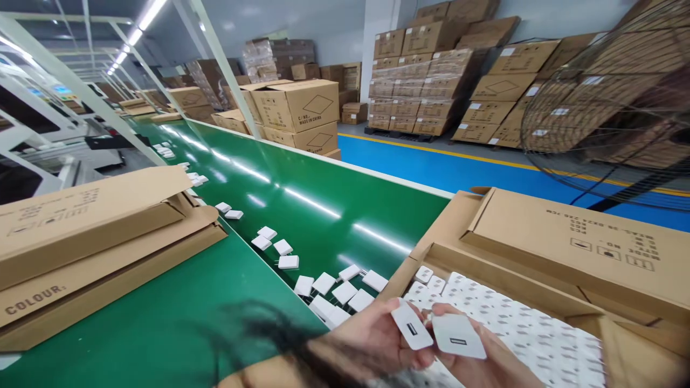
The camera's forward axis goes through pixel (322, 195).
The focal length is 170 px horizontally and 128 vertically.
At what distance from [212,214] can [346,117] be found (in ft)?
10.990

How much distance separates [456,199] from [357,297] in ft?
1.617

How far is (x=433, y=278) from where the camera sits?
0.344 meters

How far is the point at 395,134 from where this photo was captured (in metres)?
2.478

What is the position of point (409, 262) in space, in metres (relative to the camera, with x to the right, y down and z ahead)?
(0.211, 0.217, 0.417)

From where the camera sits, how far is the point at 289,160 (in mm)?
1291

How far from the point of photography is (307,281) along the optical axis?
402 mm

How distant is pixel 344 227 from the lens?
1.629 m

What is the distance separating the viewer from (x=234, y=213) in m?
0.631

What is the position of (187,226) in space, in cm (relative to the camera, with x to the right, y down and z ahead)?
(-31.7, 9.5, 40.0)

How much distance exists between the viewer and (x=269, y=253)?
500mm

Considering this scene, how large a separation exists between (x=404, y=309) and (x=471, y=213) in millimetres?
493

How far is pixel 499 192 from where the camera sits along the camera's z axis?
0.496 meters

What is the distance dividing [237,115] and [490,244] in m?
1.971

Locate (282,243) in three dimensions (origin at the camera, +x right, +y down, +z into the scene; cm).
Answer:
(-11.7, 18.5, 49.2)

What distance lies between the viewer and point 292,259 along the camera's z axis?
1.490ft
